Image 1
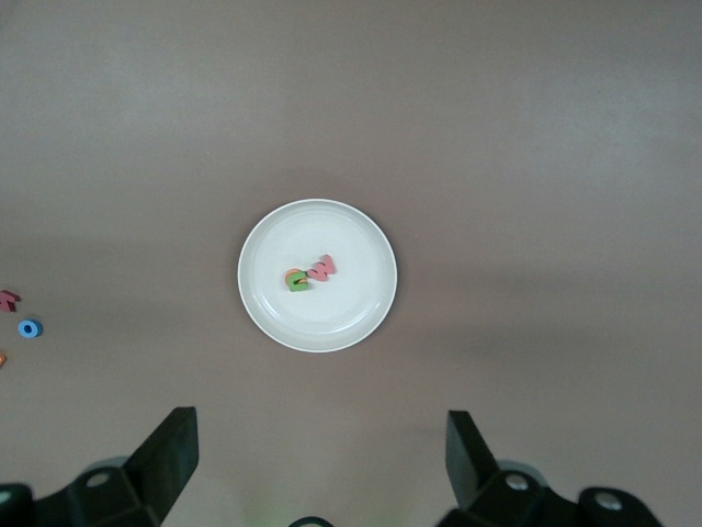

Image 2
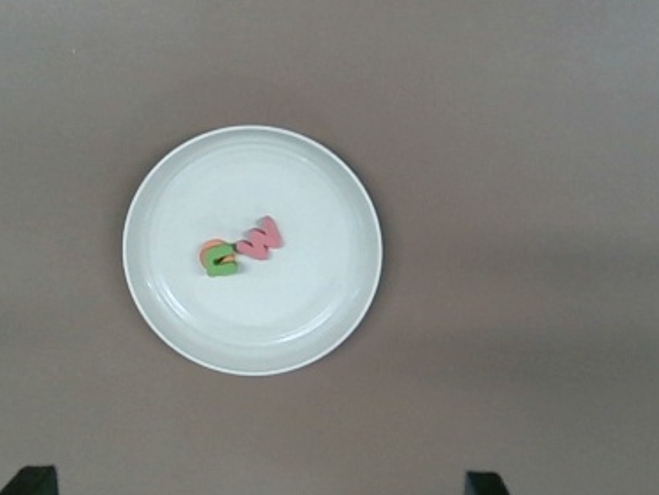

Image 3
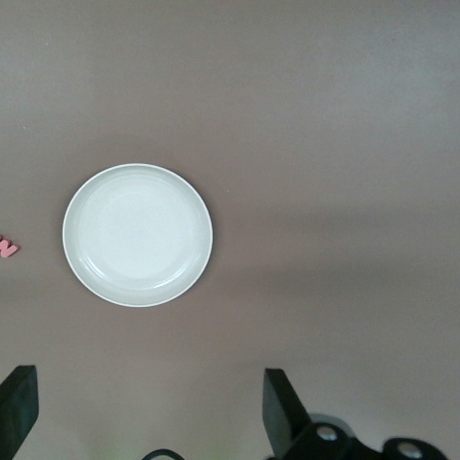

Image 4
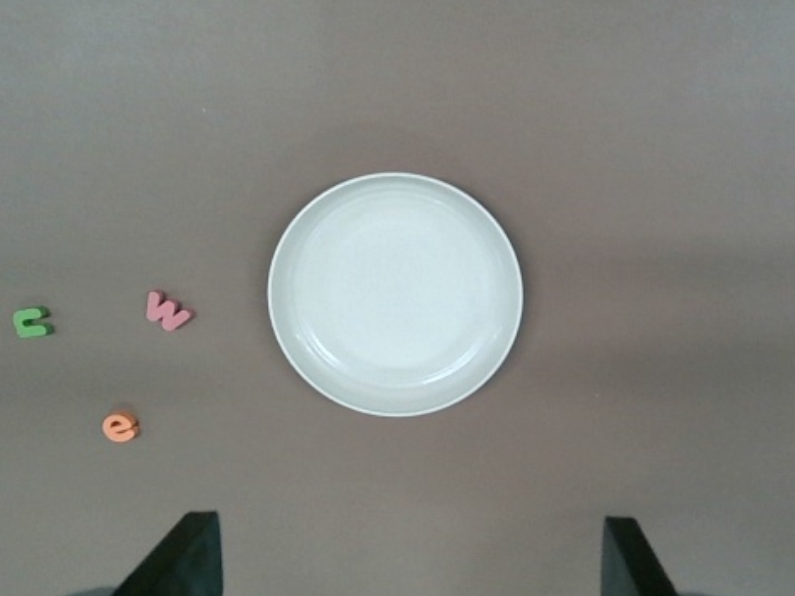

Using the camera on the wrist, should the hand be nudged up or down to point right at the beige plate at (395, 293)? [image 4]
Up.
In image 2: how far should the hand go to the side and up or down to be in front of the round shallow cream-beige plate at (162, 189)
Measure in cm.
Left 10.0 centimeters, up 5.3 centimeters.
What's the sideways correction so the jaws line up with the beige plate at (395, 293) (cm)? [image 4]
Left 3.8 centimeters.
